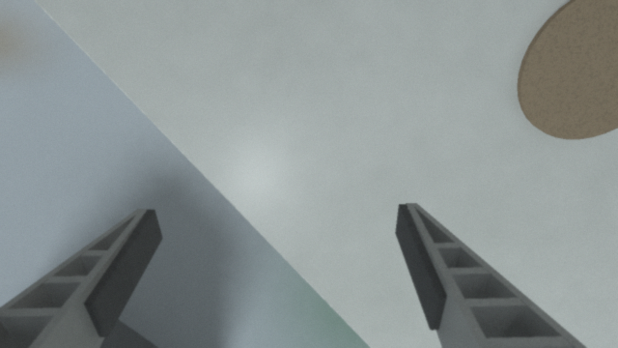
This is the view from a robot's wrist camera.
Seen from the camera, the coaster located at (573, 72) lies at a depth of 20 cm.
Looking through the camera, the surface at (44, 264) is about 128 cm away.
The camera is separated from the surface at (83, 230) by 121 cm.
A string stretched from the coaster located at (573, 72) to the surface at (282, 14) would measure 16 cm.
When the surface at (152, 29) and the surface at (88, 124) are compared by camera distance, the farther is the surface at (88, 124).
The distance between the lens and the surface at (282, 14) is 18 cm.
